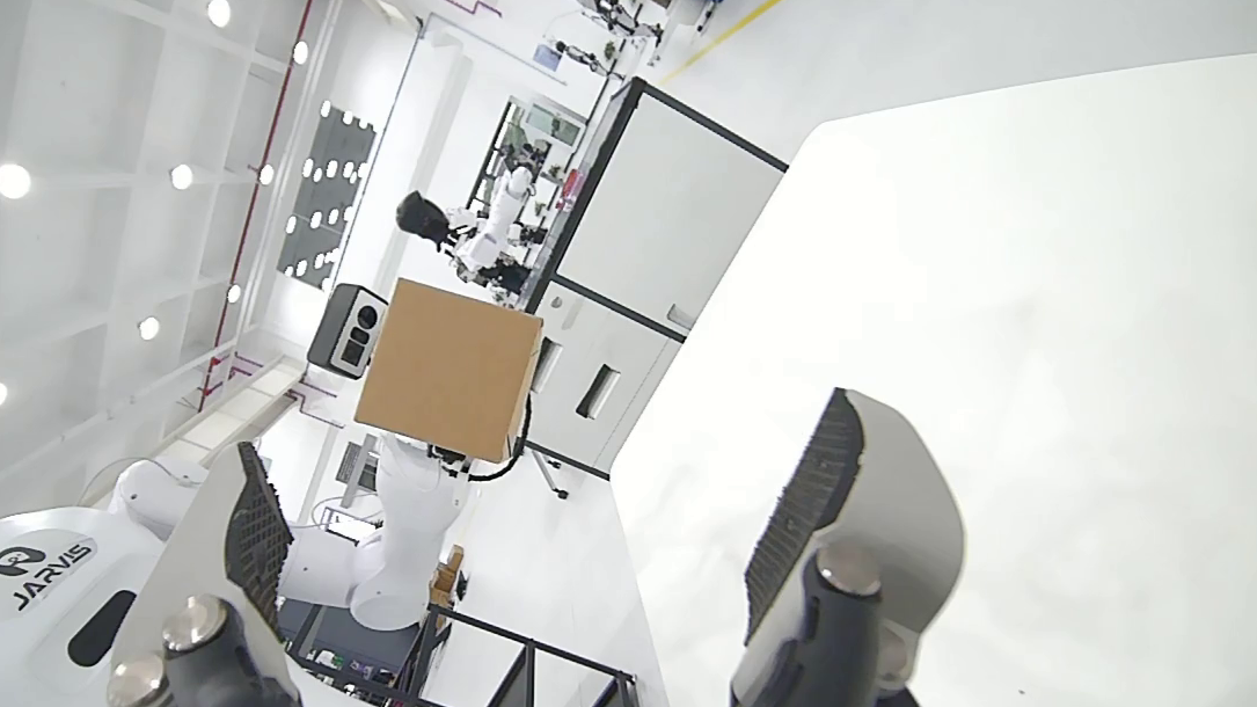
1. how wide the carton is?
8.4 cm
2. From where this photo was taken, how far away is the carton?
28.9 cm
